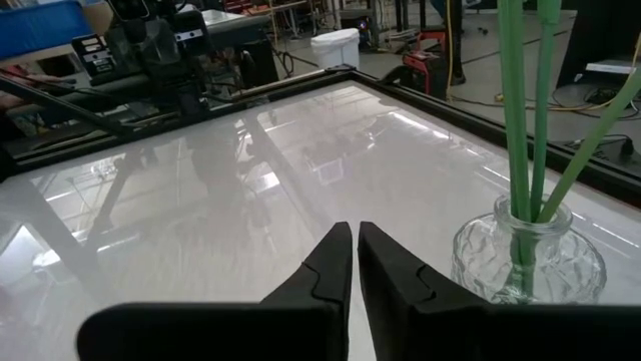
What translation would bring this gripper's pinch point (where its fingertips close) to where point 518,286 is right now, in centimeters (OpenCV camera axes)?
(8.1, 3.1, 4.3)

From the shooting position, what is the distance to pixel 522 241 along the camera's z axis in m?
0.151

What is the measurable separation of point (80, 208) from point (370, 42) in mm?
5409

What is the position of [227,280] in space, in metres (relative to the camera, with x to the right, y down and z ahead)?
(-0.087, 0.087, 0.289)

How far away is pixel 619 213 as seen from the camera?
0.892ft

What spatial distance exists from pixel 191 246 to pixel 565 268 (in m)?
0.319

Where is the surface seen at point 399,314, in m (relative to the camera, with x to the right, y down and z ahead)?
(0.015, 0.026, 0.064)

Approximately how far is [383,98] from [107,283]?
1.724 feet

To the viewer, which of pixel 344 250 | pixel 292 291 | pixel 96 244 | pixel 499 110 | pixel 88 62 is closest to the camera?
pixel 292 291

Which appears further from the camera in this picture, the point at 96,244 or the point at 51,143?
the point at 51,143

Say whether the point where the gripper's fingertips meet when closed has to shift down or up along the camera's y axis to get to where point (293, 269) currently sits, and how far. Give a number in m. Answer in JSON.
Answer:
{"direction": "down", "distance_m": 0.058}

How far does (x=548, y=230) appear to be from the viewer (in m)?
0.146

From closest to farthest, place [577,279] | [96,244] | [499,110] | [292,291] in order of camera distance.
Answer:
[292,291], [577,279], [96,244], [499,110]

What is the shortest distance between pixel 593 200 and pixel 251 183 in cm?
37.3

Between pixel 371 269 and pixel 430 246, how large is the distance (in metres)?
0.214

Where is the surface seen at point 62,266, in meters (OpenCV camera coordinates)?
(-0.287, 0.091, 0.351)

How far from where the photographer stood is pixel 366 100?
2.092 ft

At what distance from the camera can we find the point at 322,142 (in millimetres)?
508

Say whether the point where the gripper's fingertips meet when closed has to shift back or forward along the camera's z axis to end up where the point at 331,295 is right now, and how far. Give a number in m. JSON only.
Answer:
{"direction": "back", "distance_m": 0.049}

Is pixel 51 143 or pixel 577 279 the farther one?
pixel 51 143

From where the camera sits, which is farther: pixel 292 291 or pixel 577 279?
pixel 577 279

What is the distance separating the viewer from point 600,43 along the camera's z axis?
2873 millimetres

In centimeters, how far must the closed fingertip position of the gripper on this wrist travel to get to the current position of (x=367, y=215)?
22.9

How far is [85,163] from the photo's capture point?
1.993 feet

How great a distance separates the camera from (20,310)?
303 millimetres

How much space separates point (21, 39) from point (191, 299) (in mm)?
2558

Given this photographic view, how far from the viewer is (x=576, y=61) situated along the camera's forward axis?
9.960ft
